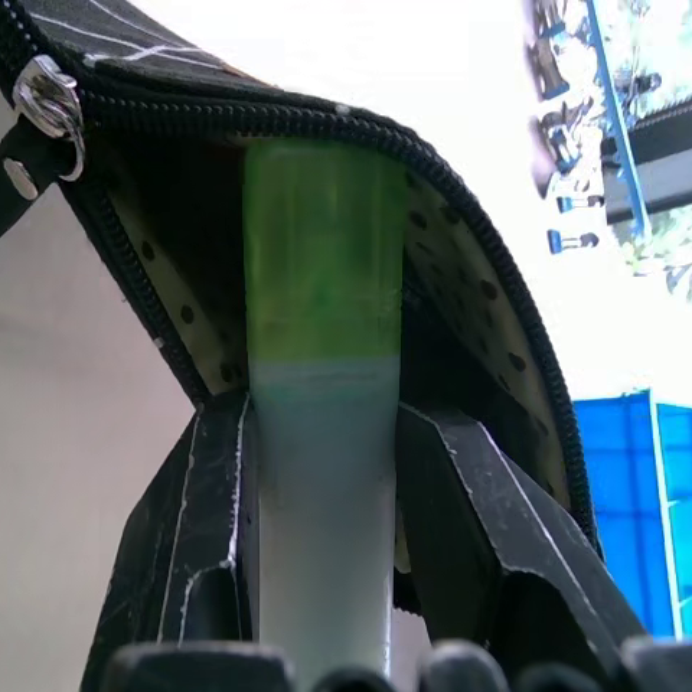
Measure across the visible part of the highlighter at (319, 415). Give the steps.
Real size ≈ 2.2 cm
Opposite edges: (257, 415), (395, 415)
Apparent size = 395 − 257 = 138 px
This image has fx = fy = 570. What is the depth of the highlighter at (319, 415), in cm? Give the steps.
Distance from the camera = focal length × real size ÷ apparent size = 570 × 2.2 ÷ 138 = 9.1 cm
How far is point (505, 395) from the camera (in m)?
0.099
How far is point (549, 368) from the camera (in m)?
0.091
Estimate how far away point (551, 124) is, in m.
0.500
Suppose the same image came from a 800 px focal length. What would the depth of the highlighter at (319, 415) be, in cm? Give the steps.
Distance from the camera = focal length × real size ÷ apparent size = 800 × 2.2 ÷ 138 = 12.8 cm
